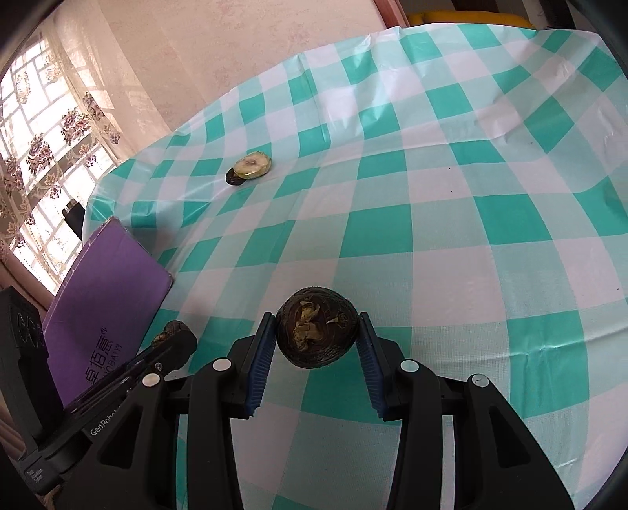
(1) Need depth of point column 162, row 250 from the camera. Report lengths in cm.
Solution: 37.8 cm
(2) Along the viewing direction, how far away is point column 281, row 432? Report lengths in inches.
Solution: 4.4 in
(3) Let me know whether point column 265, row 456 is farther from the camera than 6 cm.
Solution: yes
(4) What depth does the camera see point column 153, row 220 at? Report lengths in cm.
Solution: 38.9 cm
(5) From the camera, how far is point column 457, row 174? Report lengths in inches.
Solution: 7.7 in
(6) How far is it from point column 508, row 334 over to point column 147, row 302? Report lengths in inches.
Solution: 13.4 in
